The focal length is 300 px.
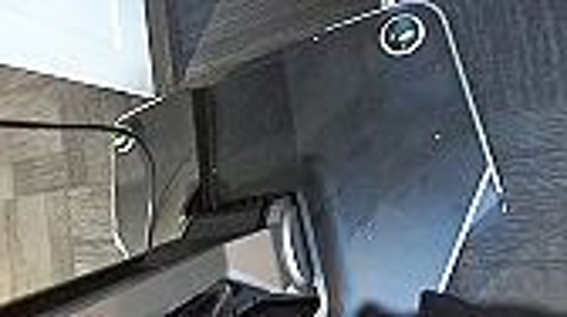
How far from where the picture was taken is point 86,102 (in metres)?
1.06

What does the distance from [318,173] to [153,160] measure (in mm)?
338

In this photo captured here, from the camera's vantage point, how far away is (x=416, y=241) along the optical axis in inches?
14.65

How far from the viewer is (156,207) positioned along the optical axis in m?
0.56

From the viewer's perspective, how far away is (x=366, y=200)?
15.87 inches

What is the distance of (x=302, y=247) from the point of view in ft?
1.25

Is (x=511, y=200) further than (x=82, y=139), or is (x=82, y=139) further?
(x=82, y=139)

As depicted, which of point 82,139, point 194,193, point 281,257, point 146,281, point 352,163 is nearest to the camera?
point 146,281

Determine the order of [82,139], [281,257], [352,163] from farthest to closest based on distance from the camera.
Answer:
1. [82,139]
2. [352,163]
3. [281,257]

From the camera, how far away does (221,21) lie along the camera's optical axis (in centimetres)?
83.6

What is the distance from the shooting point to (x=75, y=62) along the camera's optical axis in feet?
2.18

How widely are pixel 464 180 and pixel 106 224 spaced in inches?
42.01

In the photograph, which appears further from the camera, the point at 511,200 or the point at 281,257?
the point at 511,200

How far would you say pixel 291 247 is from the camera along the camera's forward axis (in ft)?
1.17

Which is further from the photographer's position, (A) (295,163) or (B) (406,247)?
(A) (295,163)

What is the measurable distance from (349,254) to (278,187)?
0.500ft

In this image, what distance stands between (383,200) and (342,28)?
26.1 cm

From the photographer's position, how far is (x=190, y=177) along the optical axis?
1.757 feet

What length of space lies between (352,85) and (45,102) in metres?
1.25

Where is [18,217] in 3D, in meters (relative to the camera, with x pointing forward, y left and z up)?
(1.235, 1.086, -0.239)

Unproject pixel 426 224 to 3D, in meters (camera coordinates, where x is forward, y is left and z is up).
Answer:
(0.369, -0.190, -0.080)

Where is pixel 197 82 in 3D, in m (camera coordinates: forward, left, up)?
(0.871, 0.231, 0.232)

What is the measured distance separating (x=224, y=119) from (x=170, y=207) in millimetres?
193
